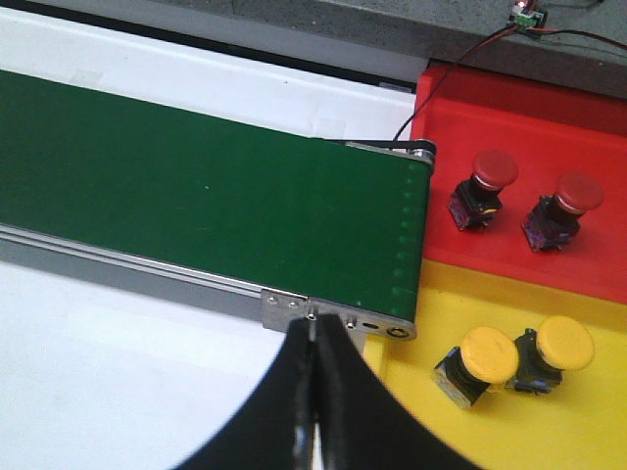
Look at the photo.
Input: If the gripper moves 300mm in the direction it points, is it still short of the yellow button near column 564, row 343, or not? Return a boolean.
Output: false
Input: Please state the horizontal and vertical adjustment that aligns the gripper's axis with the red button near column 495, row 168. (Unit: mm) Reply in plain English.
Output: The in-plane displacement from the gripper axis to the red button near column 495, row 168 amounts to 150mm right and 29mm down.
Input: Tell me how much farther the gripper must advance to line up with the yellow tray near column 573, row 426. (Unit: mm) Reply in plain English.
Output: Along the gripper's pointing direction, the yellow tray lies ahead of the fingertips by 197mm.
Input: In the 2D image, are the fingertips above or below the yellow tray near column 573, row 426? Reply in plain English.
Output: In the 2D image, the fingertips are above the yellow tray near column 573, row 426.
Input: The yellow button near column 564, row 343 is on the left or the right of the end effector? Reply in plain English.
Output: In this image, the yellow button near column 564, row 343 sits on the gripper's right.
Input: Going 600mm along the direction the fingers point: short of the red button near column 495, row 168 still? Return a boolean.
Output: false
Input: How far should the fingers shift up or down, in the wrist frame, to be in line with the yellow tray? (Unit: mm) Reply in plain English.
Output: In the end effector frame, the vertical misalignment between the approach axis and the yellow tray is 204mm down.
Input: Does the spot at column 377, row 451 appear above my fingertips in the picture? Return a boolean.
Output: False.
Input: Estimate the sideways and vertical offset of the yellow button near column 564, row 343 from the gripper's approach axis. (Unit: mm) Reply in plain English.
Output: To line the gripper up with the yellow button near column 564, row 343 in its own frame, it should move 167mm right and 119mm down.
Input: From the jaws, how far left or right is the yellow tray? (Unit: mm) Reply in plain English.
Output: In the left-right direction, the yellow tray is displaced from the claw by 196mm right.
